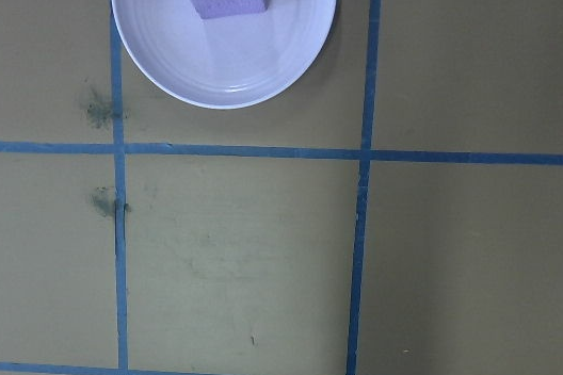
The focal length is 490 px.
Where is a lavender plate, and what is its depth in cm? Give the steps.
Position in the image: (227, 71)
Edge pixels: (125, 45), (322, 45)
Span in pixels = 322 - 125 = 197 px
Real span ≈ 17.6 cm
Distance = focal length · real span / span in pixels = 490 · 17.6 / 197 = 43.8 cm
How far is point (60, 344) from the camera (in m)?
0.529
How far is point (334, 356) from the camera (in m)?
0.512
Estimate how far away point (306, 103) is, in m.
0.469
